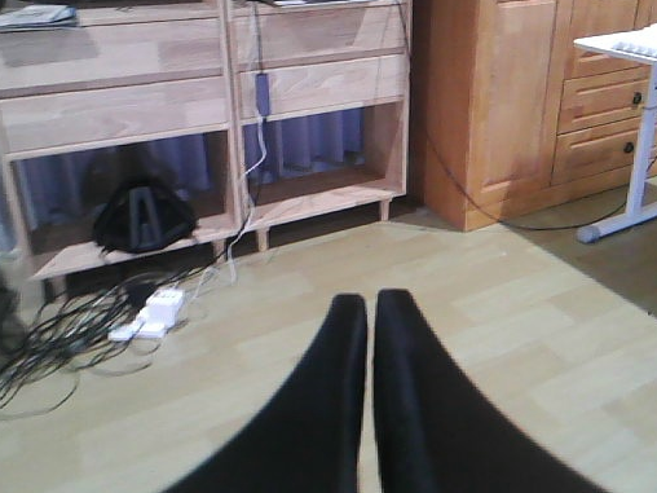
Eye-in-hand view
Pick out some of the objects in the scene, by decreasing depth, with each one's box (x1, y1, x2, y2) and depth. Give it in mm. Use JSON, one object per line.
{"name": "black backpack", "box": [92, 177, 198, 254], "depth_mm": 1705}
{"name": "white power strip", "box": [107, 289, 184, 342], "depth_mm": 1585}

